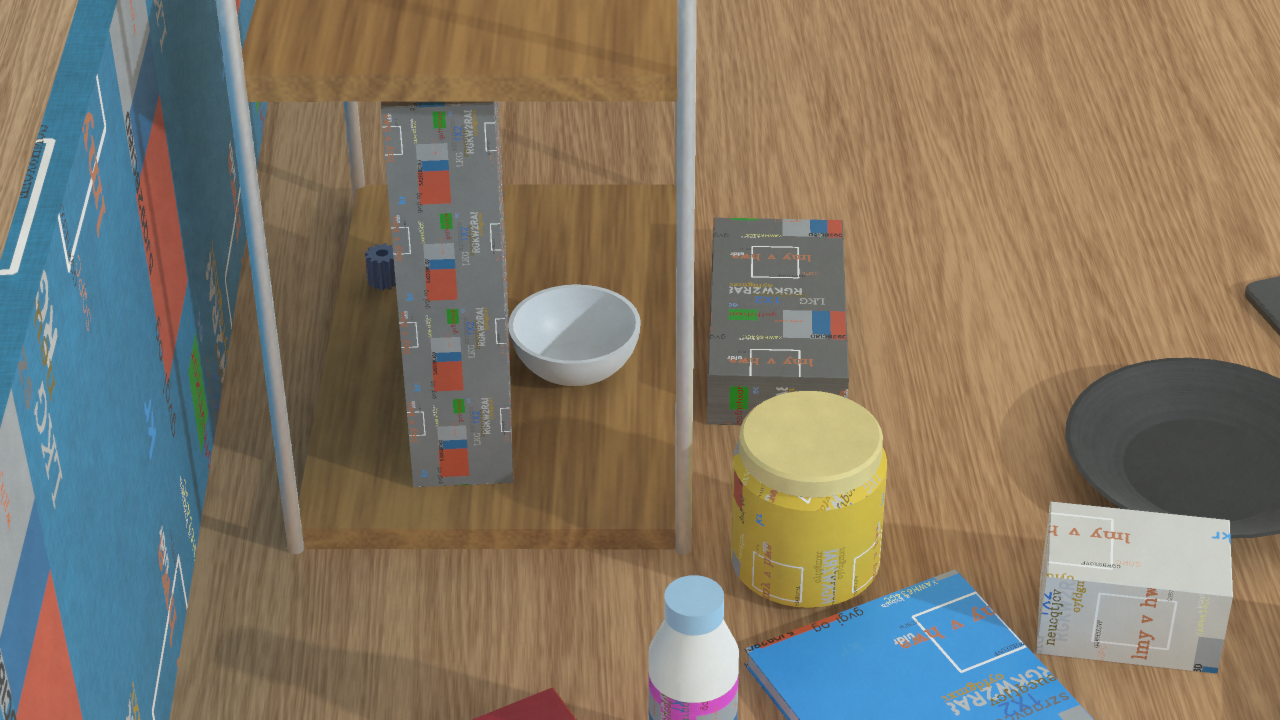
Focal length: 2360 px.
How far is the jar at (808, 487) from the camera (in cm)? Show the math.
True size ≈ 12.4 cm
Opposite edges: (804, 607), (813, 391)
Apparent size = √((813 - 804)² + (607 - 391)²) = 216 px
Depth = focal length · true size / apparent size = 2360 · 12.4 / 216 = 135.5 cm
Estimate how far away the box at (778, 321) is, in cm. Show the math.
True size ≈ 8.7 cm
Opposite edges: (710, 321), (846, 321)
Apparent size = 846 - 710 = 136 px
Depth = focal length · true size / apparent size = 2360 · 8.7 / 136 = 151.0 cm
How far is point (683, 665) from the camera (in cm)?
118.5
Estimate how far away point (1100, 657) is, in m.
1.323
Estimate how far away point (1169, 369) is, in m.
1.501
